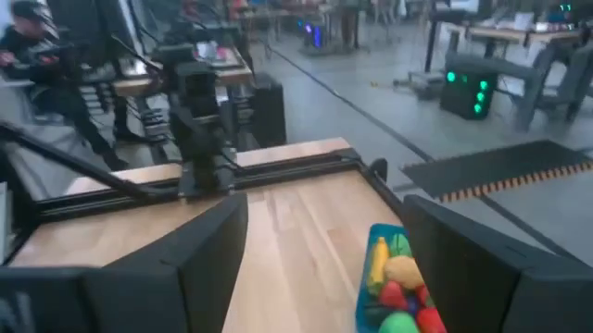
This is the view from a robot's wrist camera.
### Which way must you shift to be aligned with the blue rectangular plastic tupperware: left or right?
It's right for the blue rectangular plastic tupperware.

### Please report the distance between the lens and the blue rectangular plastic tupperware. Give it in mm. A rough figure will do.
The camera is 477 mm from the blue rectangular plastic tupperware.

